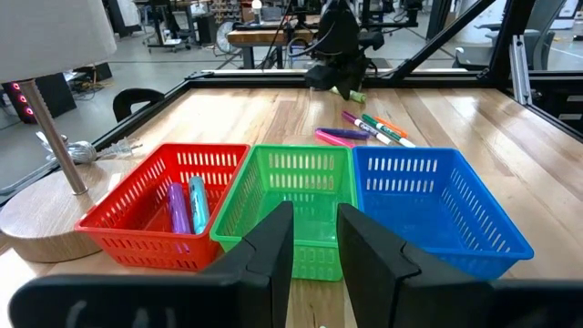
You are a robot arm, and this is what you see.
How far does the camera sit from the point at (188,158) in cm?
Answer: 36.2cm
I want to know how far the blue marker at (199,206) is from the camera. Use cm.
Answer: 30.5cm
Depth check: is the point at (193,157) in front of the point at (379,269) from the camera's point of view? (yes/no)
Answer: no
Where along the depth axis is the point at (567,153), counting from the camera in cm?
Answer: 41.4cm
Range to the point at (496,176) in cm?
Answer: 37.3cm
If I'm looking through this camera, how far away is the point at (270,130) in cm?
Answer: 52.0cm
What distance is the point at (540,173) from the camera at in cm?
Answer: 37.3cm
